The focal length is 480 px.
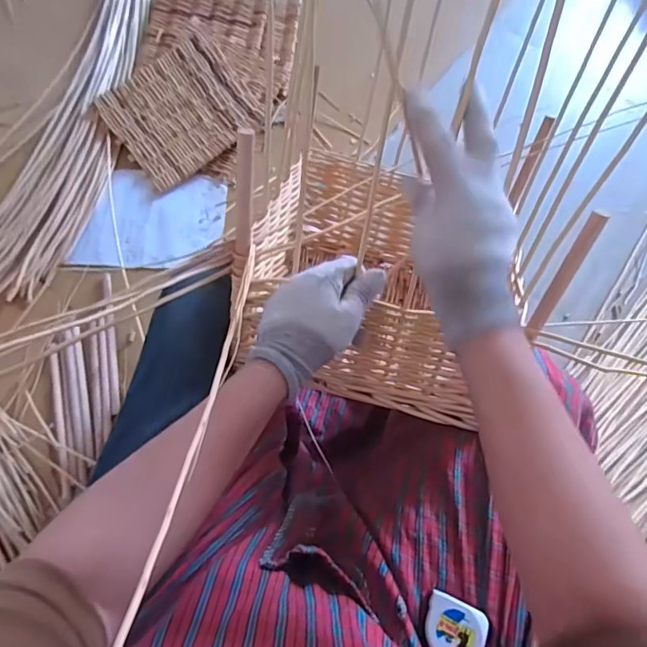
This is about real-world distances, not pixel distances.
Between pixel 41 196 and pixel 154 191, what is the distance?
0.724ft

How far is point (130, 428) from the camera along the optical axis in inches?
19.75

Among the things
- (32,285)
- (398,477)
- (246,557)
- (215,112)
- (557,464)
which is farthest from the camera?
(215,112)

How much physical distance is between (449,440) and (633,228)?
2.582ft

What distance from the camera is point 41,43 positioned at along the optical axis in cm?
109.4

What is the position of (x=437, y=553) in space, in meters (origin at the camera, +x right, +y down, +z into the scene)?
(0.112, 0.227, 0.476)

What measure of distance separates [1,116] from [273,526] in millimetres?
1062

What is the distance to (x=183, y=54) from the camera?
3.327 ft

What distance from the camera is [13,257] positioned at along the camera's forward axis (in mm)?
912

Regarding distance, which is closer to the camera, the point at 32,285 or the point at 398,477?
the point at 398,477

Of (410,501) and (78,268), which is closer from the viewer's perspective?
(410,501)

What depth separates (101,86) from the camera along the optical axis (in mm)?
1019

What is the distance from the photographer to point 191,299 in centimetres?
50.8

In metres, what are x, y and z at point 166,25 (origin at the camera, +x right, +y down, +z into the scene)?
(-0.349, -0.665, 1.066)

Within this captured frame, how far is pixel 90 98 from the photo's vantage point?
1.01m

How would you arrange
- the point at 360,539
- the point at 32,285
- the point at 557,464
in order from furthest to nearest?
1. the point at 32,285
2. the point at 360,539
3. the point at 557,464

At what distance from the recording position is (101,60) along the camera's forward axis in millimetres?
1040

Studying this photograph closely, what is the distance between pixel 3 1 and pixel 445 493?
4.555 ft

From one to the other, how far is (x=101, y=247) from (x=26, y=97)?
42.1 cm

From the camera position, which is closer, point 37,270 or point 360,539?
point 360,539

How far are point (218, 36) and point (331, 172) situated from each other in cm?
59.7

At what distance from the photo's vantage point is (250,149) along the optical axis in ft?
1.28

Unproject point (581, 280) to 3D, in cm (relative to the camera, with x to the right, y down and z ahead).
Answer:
(54.0, -9.0, 100.8)
